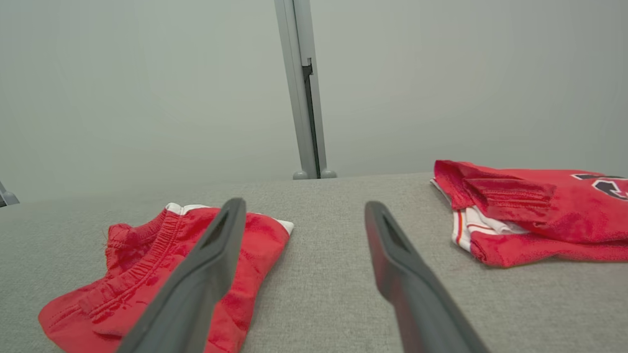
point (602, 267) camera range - 24.4 cm.
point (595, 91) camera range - 61.4 cm.
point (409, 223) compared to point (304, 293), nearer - Point (304, 293).
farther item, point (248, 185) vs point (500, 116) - Point (500, 116).
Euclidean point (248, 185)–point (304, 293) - 26.1 cm.
